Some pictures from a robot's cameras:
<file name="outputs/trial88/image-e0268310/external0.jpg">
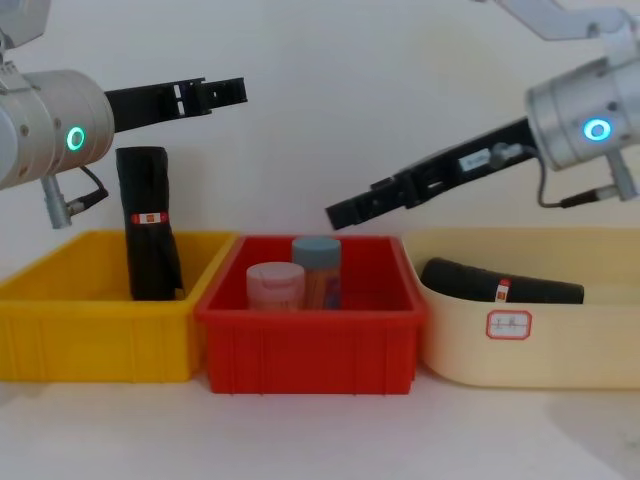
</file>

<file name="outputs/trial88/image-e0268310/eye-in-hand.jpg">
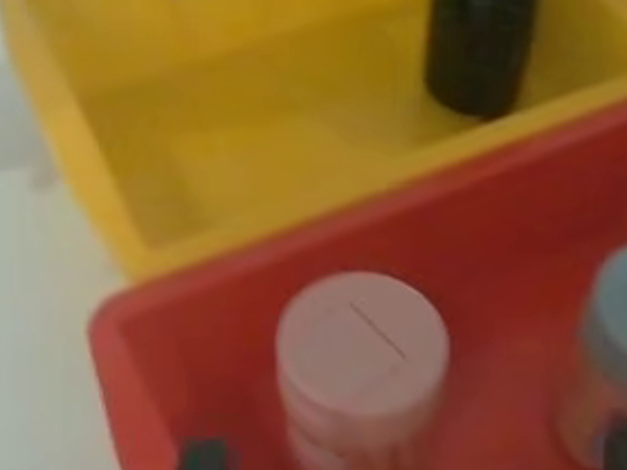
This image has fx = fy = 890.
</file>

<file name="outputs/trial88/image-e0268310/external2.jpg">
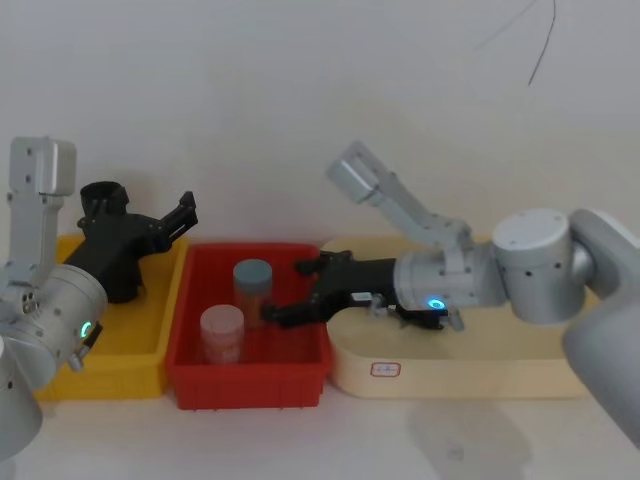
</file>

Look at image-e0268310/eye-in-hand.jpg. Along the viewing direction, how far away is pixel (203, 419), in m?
About 0.322 meters.
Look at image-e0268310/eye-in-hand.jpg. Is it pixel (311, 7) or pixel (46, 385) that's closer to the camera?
Pixel (46, 385).
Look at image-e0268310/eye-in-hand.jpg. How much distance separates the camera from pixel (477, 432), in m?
About 0.318 meters.
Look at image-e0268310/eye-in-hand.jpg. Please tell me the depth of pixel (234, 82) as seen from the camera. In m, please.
About 0.437 meters.
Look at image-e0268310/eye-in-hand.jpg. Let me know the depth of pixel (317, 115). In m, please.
About 0.423 meters.
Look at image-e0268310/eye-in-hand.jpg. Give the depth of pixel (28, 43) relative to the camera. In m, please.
About 0.360 meters.
